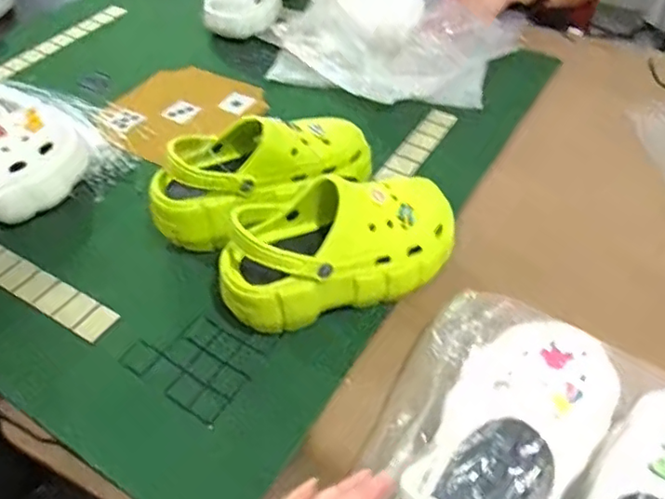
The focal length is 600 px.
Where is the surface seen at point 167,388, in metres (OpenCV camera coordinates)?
(-0.153, 0.130, 0.556)

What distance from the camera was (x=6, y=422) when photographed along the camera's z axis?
0.539 m

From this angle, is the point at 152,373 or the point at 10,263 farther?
the point at 10,263

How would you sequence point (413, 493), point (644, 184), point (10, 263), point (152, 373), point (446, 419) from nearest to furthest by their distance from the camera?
point (413, 493), point (446, 419), point (152, 373), point (10, 263), point (644, 184)

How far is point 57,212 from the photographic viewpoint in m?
0.713

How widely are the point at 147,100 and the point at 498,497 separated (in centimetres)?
70.5

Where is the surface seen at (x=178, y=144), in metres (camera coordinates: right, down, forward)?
(-0.161, -0.109, 0.623)

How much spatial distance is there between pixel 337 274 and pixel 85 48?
706 mm

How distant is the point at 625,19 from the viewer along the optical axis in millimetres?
2177

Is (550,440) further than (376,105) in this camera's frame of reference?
No

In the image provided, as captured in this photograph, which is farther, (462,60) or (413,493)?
(462,60)

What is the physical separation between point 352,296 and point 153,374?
203 millimetres

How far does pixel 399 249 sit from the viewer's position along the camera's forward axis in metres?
0.585

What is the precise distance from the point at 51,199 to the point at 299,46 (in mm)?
437

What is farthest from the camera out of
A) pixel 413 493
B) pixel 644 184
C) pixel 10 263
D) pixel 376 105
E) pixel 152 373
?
pixel 376 105

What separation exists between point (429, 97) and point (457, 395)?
19.39 inches

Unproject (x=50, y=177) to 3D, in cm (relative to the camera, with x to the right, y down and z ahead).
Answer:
(-32.5, -8.3, 68.9)

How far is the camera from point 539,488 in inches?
15.47

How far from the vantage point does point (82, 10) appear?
1.088m

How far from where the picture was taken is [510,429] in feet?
1.359

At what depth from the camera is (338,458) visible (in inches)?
20.67

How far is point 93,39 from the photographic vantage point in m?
1.005

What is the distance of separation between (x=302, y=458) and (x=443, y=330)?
16.9 cm
